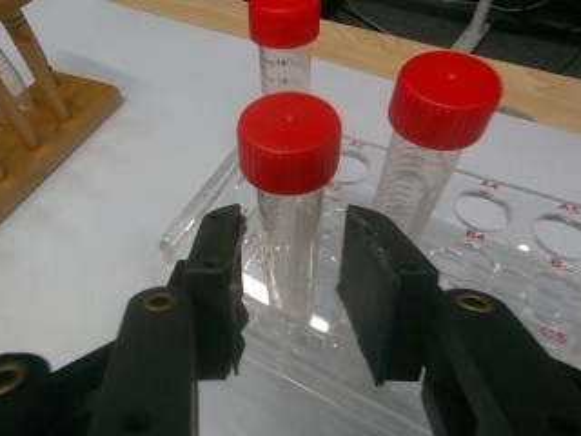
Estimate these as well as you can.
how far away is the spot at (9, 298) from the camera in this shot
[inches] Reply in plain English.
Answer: The spot at (9, 298) sits 8 in from the camera.
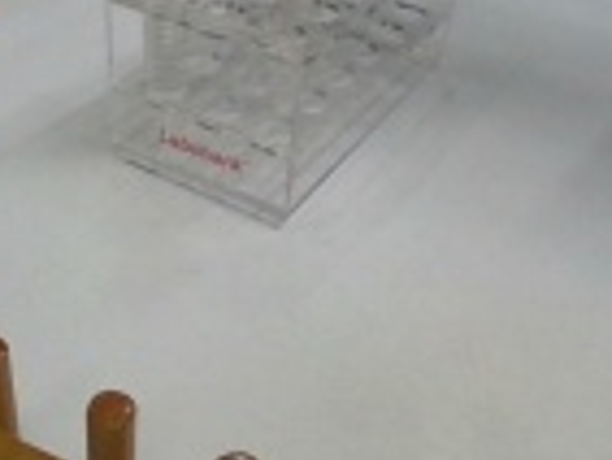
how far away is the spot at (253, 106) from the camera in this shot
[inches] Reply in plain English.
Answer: The spot at (253, 106) sits 13 in from the camera.
